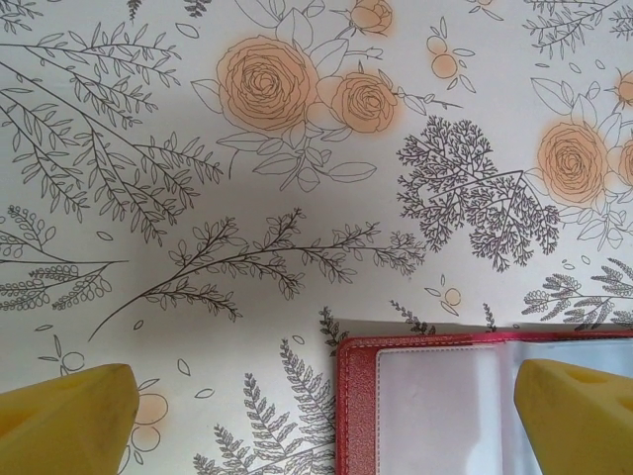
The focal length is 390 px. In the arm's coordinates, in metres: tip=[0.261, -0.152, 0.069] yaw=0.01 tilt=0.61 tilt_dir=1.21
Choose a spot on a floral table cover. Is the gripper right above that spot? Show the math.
Floral table cover: pixel (248, 332)
Where the gripper would land: (290, 343)
Gap right in the image ≈ -0.016 m
Gap up in the image ≈ 0.005 m
Image right, in the arm's axes = (cos(yaw), sin(yaw)) = (cos(0.01), sin(0.01)) = (1.000, 0.010)
Image up, in the arm's axes = (-sin(yaw), cos(yaw)) = (-0.010, 1.000)
Move = gap right × image right + gap up × image up = -0.016 × (1.000, 0.010) + 0.005 × (-0.010, 1.000) = (-0.016, 0.005) m
Goal = tip + move = (0.261, -0.152) + (-0.016, 0.005) = (0.245, -0.147) m
Length of the move = √((-0.016)² + 0.005²) = 0.017 m
Lined up (within 0.02 m)? 0.017 < 0.02, so yes
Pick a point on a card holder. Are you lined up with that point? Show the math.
Card holder: pixel (358, 408)
Where the gripper would land: (290, 343)
Gap right in the image ≈ 0.026 m
Gap up in the image ≈ -0.025 m
Image right, in the arm's axes = (cos(yaw), sin(yaw)) = (cos(0.01), sin(0.01)) = (1.000, 0.010)
Image up, in the arm's axes = (-sin(yaw), cos(yaw)) = (-0.010, 1.000)
Move = gap right × image right + gap up × image up = 0.026 × (1.000, 0.010) + (-0.025) × (-0.010, 1.000) = (0.026, -0.025) m
Goal = tip + move = (0.261, -0.152) + (0.026, -0.025) = (0.287, -0.177) m
Length of the move = √(0.026² + (-0.025)²) = 0.036 m
Lined up (within 0.02 m)? 0.036 ≥ 0.02, so no
